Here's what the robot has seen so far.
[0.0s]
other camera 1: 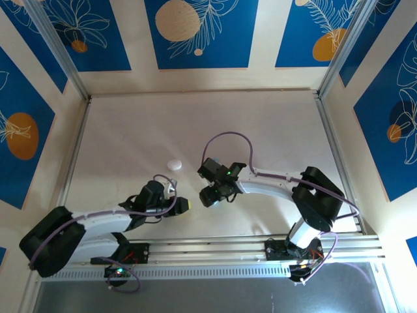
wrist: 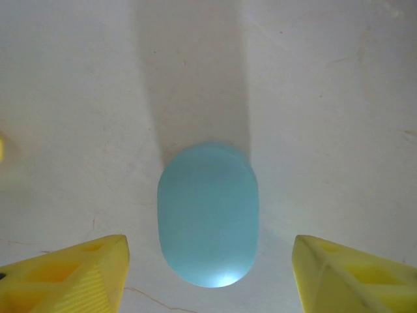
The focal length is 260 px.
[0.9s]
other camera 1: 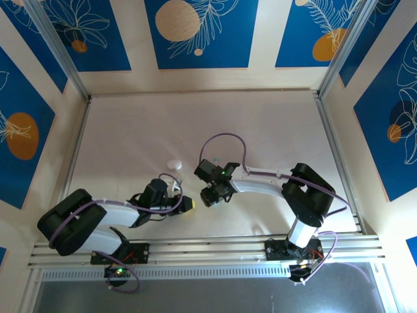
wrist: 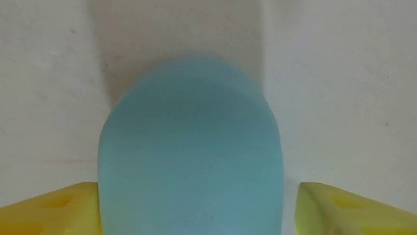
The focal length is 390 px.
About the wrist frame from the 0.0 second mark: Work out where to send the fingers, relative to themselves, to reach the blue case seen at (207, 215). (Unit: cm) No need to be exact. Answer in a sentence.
To bring the fingertips to the blue case seen at (207, 215), the gripper must move 0cm to the left, 1cm up and 1cm forward.
